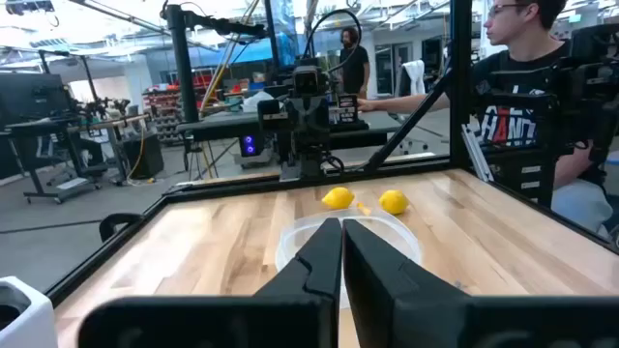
What distance is the point at (28, 24) from the camera at?
A) 2.16 m B) 3.98 m
Answer: B
Of the point at (253, 27) and the point at (318, 82), is the latter farther from the camera?
A) No B) Yes
Answer: A
the depth at the point at (206, 116)?
A) 2.38 m B) 1.38 m C) 0.80 m D) 4.09 m
Answer: B
The point at (586, 252) and the point at (118, 143): which of them is farther from the lens?
A) the point at (118, 143) B) the point at (586, 252)
Answer: A
What distance separates the point at (408, 27) from the camera?
A) 9.81 m B) 21.20 m C) 4.54 m
Answer: C
